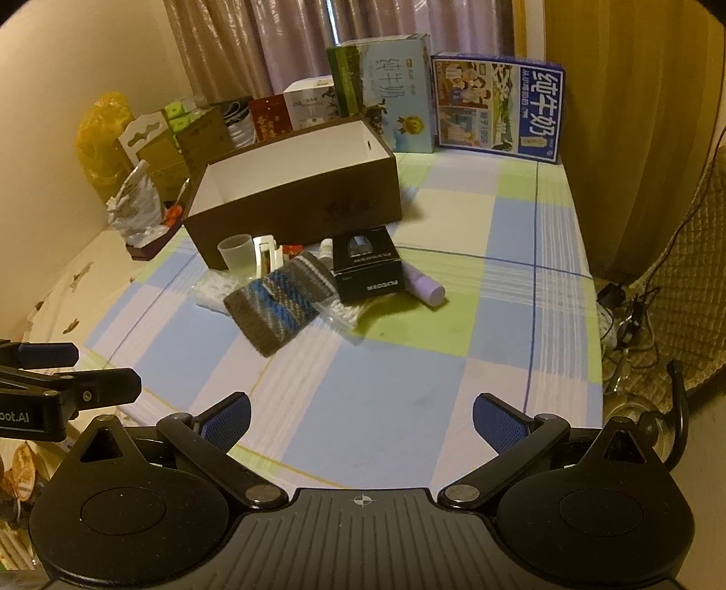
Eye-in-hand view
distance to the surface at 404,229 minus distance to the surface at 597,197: -0.172 metres
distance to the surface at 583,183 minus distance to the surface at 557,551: 0.659 metres
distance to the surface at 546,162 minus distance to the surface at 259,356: 0.209 metres
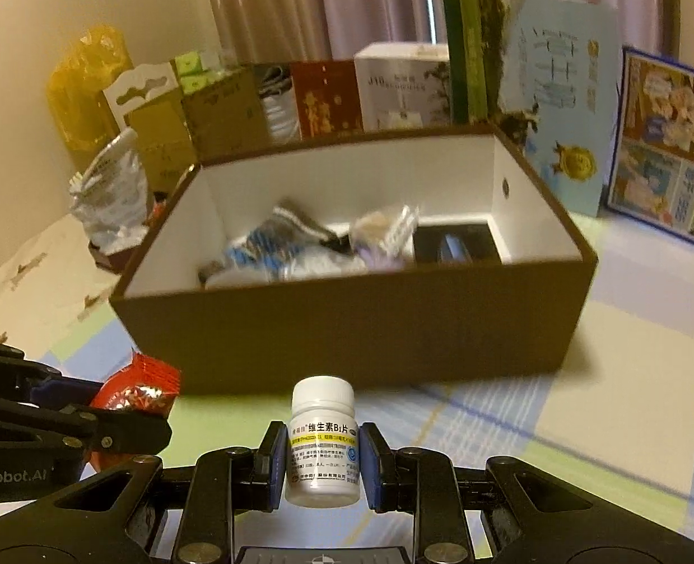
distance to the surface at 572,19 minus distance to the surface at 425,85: -0.156 metres
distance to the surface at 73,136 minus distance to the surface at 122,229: 0.251 metres
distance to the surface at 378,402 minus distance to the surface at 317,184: -0.158 metres
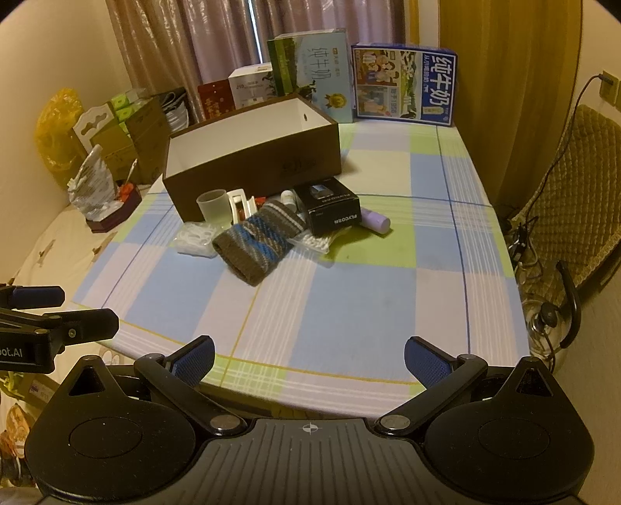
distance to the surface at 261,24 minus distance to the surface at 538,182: 0.328 metres
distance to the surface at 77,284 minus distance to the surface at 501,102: 0.224 metres
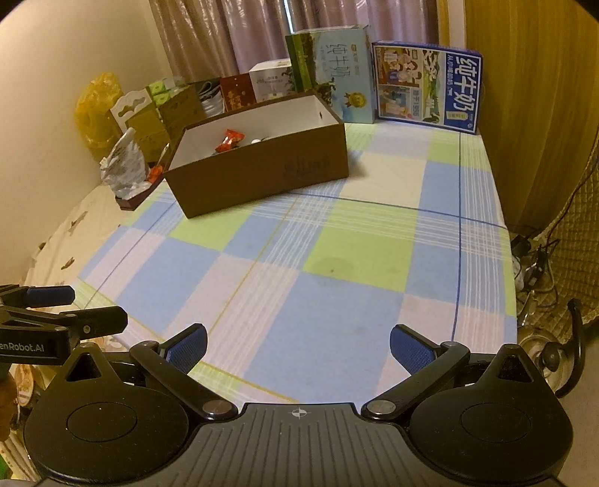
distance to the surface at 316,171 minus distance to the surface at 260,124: -0.138 metres
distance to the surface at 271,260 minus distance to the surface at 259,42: -0.926 metres
